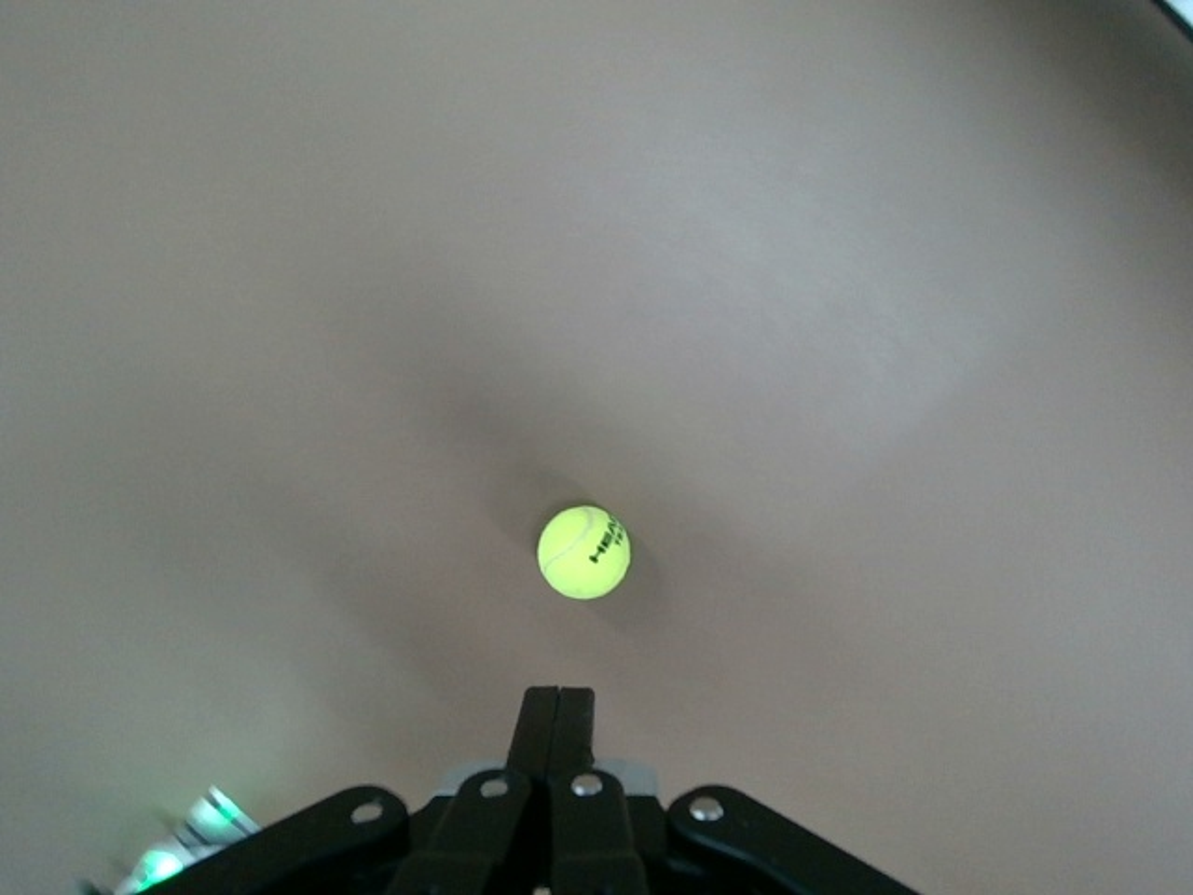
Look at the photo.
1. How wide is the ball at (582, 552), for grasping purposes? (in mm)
68 millimeters
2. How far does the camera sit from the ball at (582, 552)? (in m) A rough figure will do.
0.52 meters
